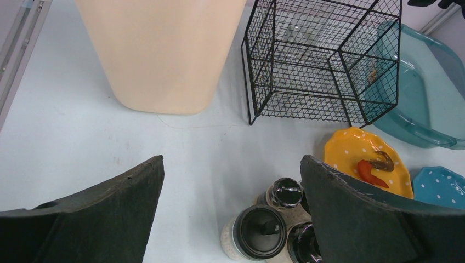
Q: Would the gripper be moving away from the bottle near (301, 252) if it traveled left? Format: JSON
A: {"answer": true}
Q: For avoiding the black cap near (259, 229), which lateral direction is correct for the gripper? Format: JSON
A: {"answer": "left"}
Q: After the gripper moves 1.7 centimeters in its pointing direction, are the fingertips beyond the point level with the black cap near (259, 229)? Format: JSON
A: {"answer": true}
